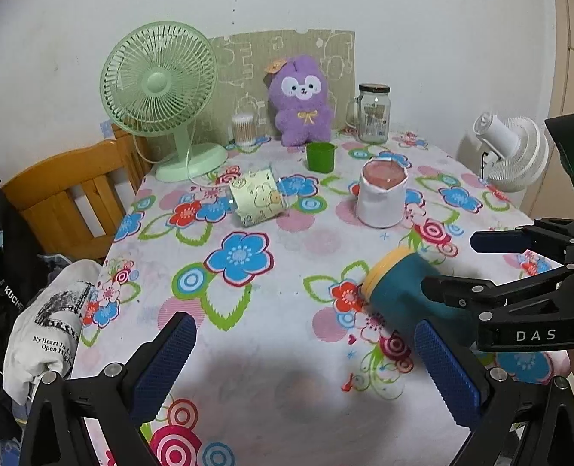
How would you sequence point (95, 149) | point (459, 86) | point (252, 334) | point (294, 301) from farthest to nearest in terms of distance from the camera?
point (459, 86)
point (95, 149)
point (294, 301)
point (252, 334)

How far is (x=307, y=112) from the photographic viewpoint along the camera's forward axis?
1.786 ft

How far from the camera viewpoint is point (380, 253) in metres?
0.301

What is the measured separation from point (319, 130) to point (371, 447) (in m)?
0.585

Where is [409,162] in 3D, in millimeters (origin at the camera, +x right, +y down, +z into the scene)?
(254, -149, 496)

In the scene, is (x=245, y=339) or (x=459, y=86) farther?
(x=459, y=86)

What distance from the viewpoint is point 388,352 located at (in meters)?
0.205

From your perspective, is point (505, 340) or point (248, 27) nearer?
point (505, 340)

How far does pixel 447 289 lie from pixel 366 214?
204 millimetres

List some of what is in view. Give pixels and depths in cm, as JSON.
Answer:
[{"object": "cup", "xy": [404, 302], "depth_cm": 19.2}]

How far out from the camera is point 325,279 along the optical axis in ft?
0.917

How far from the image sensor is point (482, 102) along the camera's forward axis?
0.683 metres

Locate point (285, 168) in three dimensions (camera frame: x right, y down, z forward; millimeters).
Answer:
(-3, -123, 499)

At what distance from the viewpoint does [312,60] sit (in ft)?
1.784

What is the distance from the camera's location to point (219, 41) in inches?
19.28

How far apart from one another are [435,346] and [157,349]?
104 millimetres

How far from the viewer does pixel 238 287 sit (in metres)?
0.283

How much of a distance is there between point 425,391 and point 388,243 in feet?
0.619
